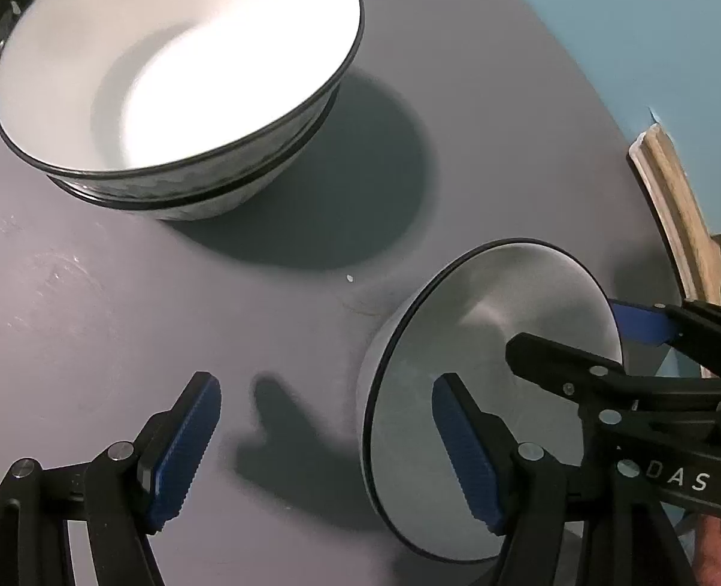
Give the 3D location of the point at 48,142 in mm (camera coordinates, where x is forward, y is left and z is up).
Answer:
(78, 99, 48)

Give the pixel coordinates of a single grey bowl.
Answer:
(482,404)

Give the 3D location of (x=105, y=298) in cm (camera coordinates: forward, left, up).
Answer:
(12.7, 10.6, -0.3)

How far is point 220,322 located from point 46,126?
0.102 meters

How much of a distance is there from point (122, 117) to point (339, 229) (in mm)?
102

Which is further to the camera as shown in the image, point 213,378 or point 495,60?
point 495,60

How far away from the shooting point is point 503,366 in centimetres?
16.0

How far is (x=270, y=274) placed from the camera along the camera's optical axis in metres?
0.147

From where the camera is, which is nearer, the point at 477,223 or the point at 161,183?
the point at 161,183

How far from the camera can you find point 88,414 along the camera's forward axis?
11.9 cm

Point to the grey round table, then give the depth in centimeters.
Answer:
(87, 308), 12.4 centimeters

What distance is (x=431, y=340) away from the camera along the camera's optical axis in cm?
15.0

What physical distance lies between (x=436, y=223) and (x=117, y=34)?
0.545 feet

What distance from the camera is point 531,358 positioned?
5.06 inches

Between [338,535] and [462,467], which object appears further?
[338,535]

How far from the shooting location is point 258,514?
135mm

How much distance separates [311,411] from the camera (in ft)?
0.478

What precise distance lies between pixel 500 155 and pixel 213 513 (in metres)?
0.229

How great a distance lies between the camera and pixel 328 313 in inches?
5.98
